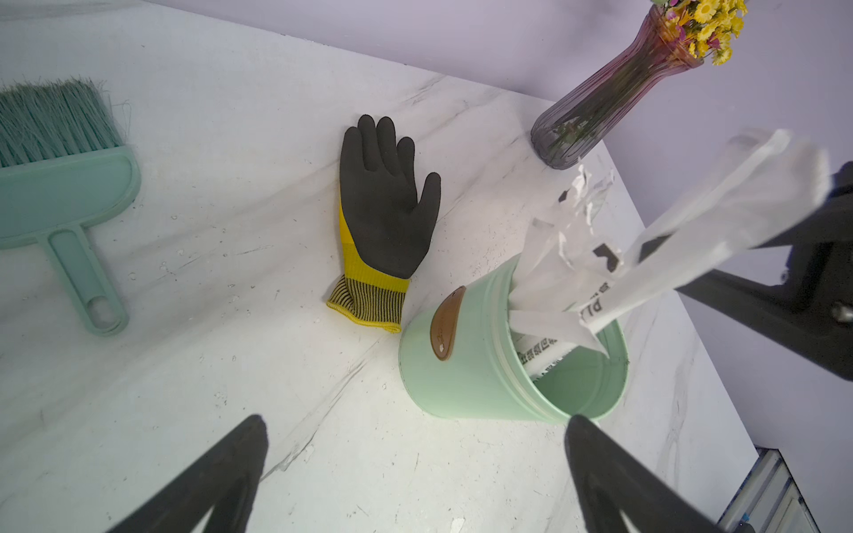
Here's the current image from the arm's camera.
<question>fingertips to the teal hand brush located at (69, 171) under 70 cm? Answer in JSON.</question>
<answer>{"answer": true}</answer>
<question>Is the mint-green storage container located at (475, 385) right of the gripper or left of it? Answer in JSON.</question>
<answer>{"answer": "right"}</answer>
<question>how far forward must the claw go to be level with the mint-green storage container located at (475, 385)
(Unit: centimetres) Answer in JSON.</question>
<answer>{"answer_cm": 7.9}</answer>
<question>How far would the fingers have to move in a straight line to touch the glove located at (386, 223), in centimetres? Answer in JSON.</question>
<answer>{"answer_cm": 24.8}</answer>
